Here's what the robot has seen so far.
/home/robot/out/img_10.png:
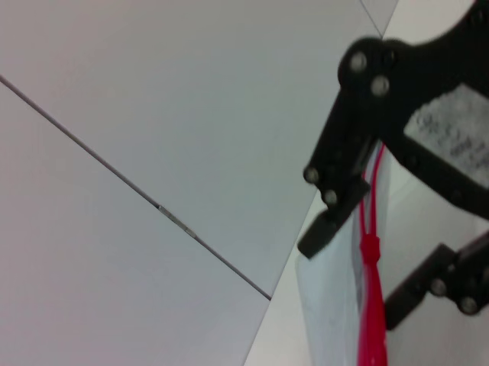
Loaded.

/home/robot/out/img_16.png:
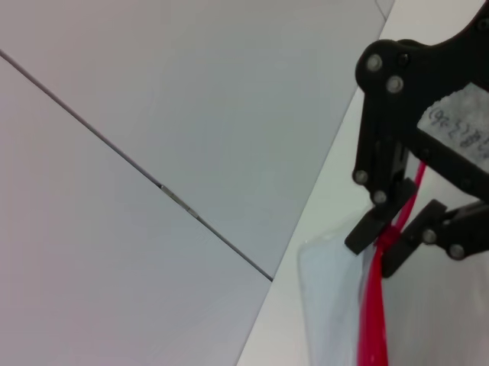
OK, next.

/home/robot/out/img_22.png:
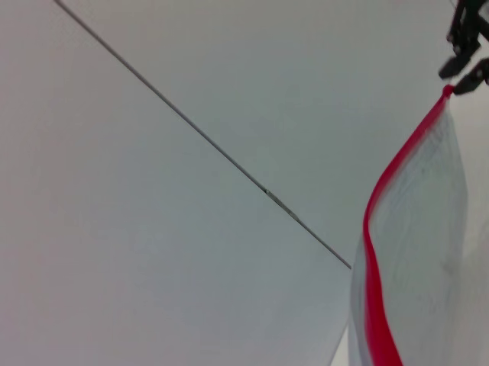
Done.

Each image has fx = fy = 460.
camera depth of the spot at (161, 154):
38.7 centimeters
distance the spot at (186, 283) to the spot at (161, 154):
11.1 centimeters
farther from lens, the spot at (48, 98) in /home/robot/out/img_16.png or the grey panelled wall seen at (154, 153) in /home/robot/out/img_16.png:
the grey panelled wall seen at (154, 153) in /home/robot/out/img_16.png
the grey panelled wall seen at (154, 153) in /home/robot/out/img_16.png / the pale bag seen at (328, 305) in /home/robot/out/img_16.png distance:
21.0 centimeters
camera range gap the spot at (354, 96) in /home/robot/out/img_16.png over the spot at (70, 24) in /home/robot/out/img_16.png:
25.6 centimeters
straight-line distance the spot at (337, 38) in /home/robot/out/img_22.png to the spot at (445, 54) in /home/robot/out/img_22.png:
20.0 centimeters
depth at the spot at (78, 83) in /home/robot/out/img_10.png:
35.3 centimeters
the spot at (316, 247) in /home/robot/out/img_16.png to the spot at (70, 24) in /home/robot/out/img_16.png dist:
30.6 centimeters
